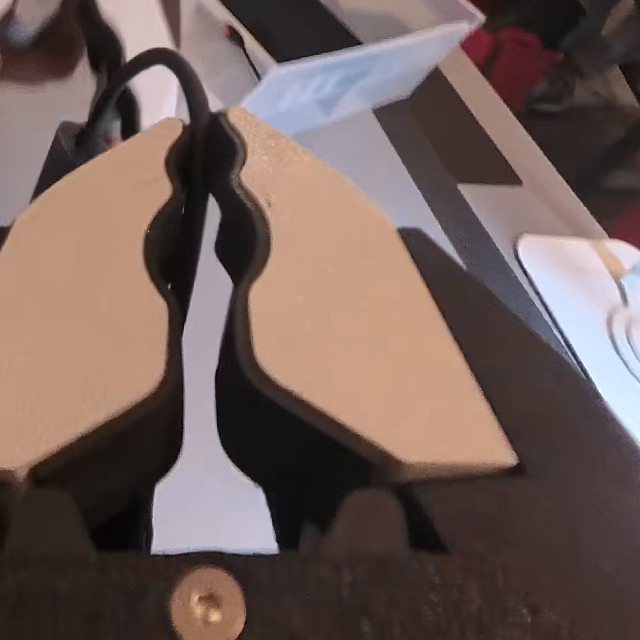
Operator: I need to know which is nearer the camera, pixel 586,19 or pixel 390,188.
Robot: pixel 390,188
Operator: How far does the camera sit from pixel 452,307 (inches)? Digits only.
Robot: 3.5
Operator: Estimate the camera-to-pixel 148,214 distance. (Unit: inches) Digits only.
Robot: 3.7
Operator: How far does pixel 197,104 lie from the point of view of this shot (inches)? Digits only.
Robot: 4.7
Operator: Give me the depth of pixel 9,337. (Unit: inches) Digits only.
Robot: 2.9
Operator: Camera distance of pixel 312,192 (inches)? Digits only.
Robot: 4.0
